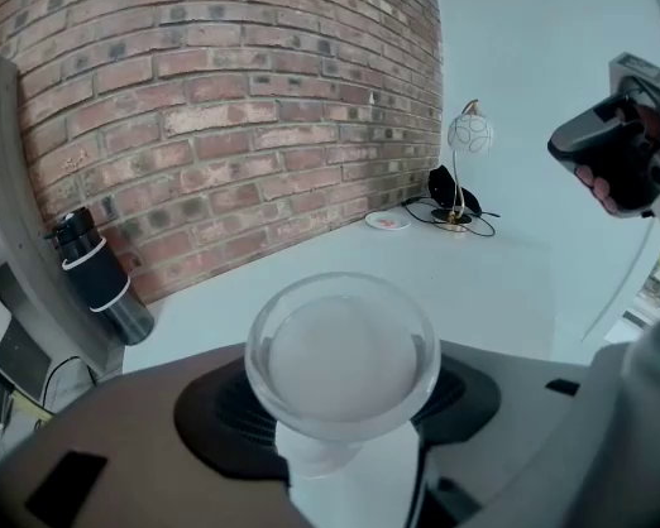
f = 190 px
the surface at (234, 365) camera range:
8.1 centimeters
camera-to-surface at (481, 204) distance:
72.6 centimeters
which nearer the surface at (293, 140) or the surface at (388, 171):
The surface at (293, 140)
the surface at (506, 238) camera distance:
48.6 centimeters
